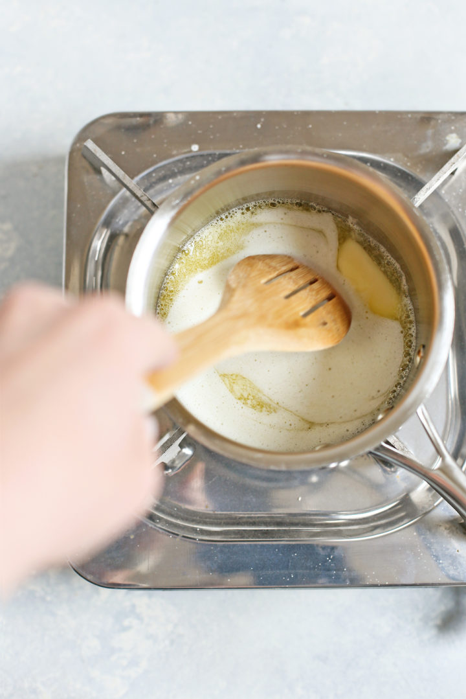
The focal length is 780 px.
Q: Camera-wise, the melting butter at [291, 378] or the surface at [91, 62], which is closer? Reply in plain English.
A: The melting butter at [291, 378] sits closer.
Q: Is the camera more than 30 inches away from the butter chunk at [368, 280]?
A: no
Q: Less than 30 inches from the camera: is that where the slotted wooden spoon at [257, 319] is?
A: yes
Q: Depth of the surface at [380, 92] from the viewer? Roughly is fine. Reply in plain English.
A: 19 inches or so.
Q: Tell me the distance between the slotted wooden spoon at [257, 319] and the surface at [91, 62]. Roughly is fine. Reply in plain English.
A: ~10 inches
Q: distance the butter chunk at [368, 280] and the surface at [305, 404]
Roughly is fine. Reply in plain English.
A: roughly 3 inches
